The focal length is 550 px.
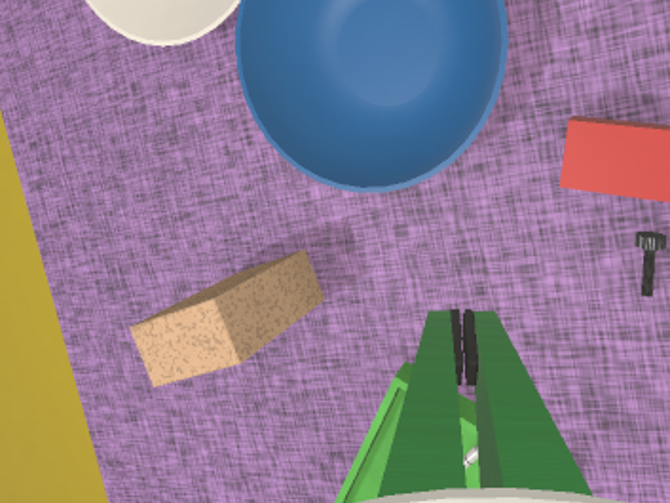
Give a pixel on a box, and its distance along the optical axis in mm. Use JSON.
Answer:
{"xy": [226, 319], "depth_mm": 293}

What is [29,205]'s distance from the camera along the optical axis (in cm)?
47.4

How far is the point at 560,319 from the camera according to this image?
0.990ft

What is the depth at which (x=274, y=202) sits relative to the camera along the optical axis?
1.204 feet

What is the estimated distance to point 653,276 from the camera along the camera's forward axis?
0.868ft

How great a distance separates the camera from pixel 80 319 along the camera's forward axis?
481 mm

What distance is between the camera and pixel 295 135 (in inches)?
12.34

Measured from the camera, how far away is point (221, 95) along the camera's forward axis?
363mm

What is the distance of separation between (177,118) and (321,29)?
128 millimetres

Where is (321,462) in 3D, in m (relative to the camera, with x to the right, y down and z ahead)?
(-0.006, 0.144, 0.408)

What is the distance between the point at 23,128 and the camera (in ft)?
1.488

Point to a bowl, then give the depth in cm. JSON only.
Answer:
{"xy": [371, 40], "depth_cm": 30.2}

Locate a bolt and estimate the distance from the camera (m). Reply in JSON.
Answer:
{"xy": [650, 257], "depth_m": 0.262}

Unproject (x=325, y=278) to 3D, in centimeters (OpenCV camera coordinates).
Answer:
(-0.4, 1.6, 36.5)
